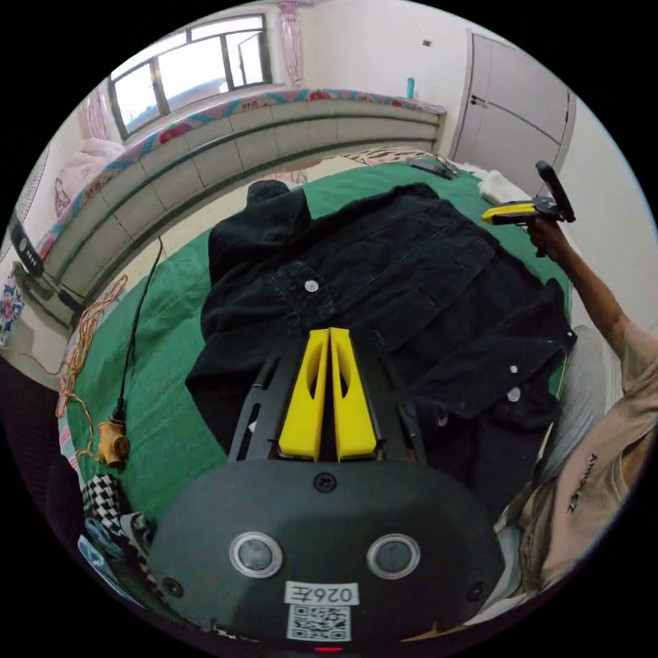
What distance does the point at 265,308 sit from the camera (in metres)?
0.234

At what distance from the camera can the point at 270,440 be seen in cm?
6.3

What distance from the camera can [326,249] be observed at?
0.948 feet

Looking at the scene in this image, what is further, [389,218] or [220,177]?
[220,177]

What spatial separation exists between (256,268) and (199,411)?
21.2 centimetres

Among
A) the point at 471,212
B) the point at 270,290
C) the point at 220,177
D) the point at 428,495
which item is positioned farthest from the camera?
the point at 220,177

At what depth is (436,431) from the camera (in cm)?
17.8

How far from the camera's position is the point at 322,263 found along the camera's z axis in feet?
0.912

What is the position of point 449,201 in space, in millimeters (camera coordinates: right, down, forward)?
(298, -337, 365)

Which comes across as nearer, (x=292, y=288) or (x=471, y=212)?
(x=292, y=288)

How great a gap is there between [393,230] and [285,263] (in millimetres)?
201

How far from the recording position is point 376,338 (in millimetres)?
224

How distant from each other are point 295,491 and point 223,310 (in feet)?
0.735

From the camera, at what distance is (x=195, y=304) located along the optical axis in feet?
0.907

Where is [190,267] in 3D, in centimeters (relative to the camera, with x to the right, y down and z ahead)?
(-26.7, -12.6, 29.2)

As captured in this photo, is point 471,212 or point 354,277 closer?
point 354,277

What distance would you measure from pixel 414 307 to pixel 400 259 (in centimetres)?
8.9

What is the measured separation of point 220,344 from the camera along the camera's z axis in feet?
0.651

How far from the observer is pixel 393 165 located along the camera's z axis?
0.475m

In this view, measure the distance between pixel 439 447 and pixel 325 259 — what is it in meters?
0.294

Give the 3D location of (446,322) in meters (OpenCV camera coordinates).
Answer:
(0.154, -0.017, 0.235)

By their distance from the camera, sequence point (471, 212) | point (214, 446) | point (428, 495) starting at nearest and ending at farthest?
point (428, 495)
point (214, 446)
point (471, 212)

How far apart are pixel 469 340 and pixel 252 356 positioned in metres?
0.276
